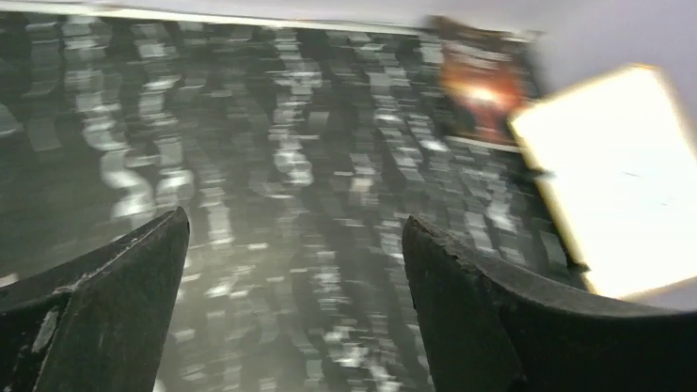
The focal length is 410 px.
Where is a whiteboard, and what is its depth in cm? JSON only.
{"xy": [606, 134], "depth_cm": 57.8}
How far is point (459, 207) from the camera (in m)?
0.528
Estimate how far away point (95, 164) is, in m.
0.353
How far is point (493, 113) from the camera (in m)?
0.600
